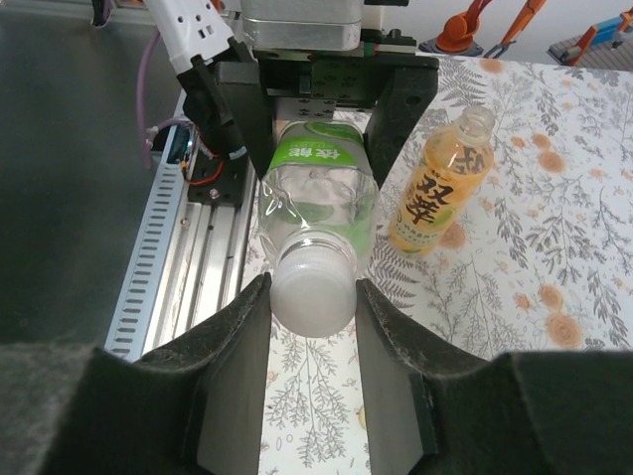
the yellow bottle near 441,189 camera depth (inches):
14
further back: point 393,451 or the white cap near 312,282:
white cap near 312,282
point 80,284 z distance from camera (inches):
17
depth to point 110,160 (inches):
21
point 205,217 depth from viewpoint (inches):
19
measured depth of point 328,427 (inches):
15
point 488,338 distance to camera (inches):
17
